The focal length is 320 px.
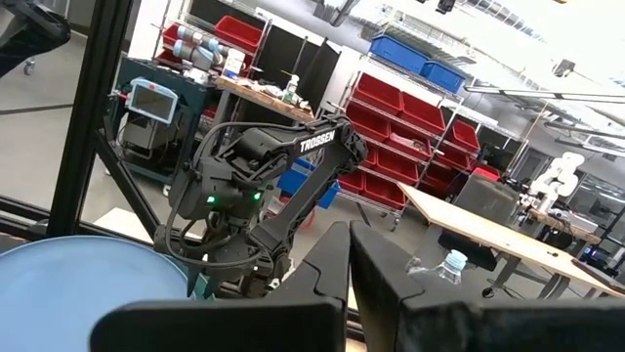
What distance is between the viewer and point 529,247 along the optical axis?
2.389m

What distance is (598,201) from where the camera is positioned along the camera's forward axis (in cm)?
412.6

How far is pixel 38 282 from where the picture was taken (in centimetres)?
42.4

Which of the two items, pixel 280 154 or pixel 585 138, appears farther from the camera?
pixel 585 138

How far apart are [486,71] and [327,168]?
447.7 centimetres

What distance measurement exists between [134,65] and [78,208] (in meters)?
1.902

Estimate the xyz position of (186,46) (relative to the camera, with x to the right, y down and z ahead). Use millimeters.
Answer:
(-904, -919, 2211)

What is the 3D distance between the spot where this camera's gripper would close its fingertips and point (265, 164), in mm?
352

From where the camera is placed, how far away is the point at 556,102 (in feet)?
13.973

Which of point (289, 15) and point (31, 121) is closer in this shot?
point (31, 121)

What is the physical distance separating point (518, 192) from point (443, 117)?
1170mm

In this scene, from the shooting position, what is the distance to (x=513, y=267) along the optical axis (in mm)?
3078

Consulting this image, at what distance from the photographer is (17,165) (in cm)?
204.1

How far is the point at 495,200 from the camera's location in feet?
9.839

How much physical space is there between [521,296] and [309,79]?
319.6cm

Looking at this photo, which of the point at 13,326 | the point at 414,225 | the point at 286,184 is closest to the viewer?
the point at 13,326

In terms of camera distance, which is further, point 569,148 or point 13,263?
point 569,148

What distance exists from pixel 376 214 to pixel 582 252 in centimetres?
200.2

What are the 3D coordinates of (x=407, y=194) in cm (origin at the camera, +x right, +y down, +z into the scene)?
(72.2, 13.0, 245.4)

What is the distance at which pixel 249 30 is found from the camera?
359.0cm

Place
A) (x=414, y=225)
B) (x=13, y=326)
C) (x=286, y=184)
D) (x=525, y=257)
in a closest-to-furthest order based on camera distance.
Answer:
1. (x=13, y=326)
2. (x=525, y=257)
3. (x=286, y=184)
4. (x=414, y=225)

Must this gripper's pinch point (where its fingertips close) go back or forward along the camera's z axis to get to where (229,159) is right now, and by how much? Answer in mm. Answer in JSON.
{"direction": "forward", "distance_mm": 336}

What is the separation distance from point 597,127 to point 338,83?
363.9 cm

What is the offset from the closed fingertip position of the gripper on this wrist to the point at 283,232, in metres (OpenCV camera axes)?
(-0.068, 0.083, 0.478)

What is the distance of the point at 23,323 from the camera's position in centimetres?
37.9

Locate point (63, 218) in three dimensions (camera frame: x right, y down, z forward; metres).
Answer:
(-0.437, 0.072, 0.546)

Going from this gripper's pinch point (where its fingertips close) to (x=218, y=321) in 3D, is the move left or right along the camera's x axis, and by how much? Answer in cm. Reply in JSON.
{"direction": "left", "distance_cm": 2.1}
